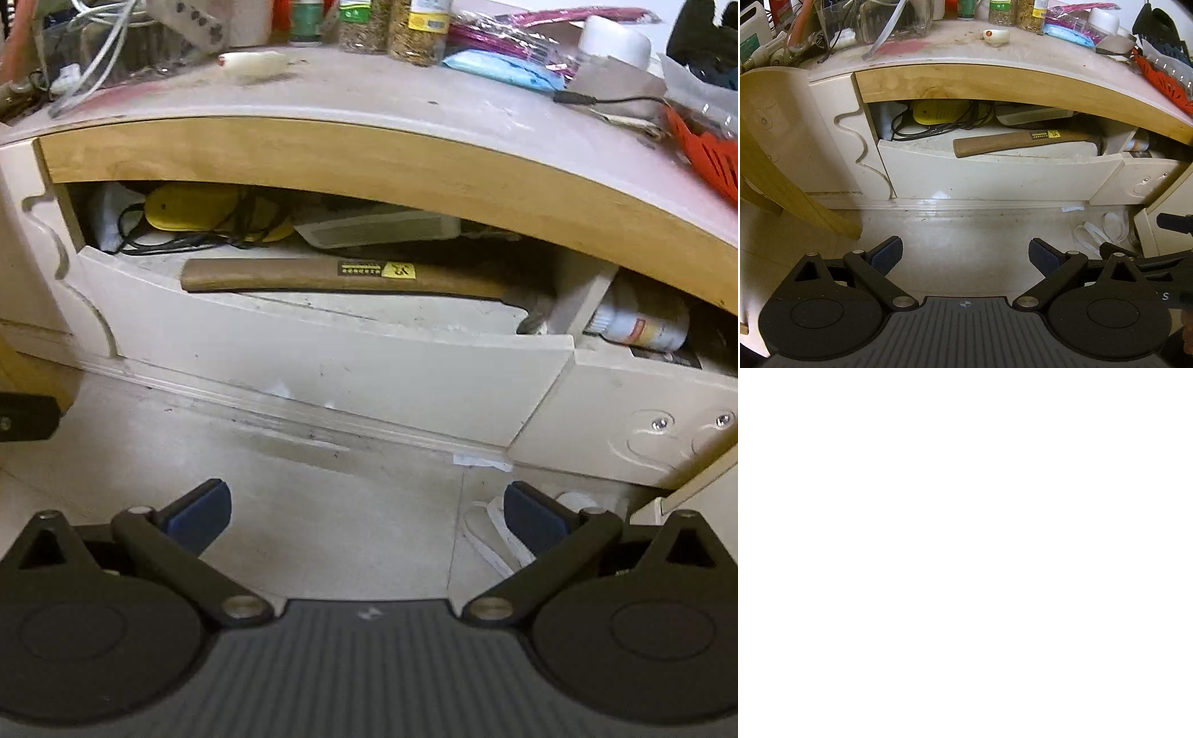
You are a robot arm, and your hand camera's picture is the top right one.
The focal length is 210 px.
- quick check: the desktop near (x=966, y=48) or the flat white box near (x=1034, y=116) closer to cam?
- Going with the desktop.
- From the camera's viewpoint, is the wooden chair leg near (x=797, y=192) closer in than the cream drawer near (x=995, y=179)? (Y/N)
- Y
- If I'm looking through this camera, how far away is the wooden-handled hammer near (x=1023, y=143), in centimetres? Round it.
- Around 36 centimetres.
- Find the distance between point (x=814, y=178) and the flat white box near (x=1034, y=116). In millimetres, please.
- It's about 495 millimetres.
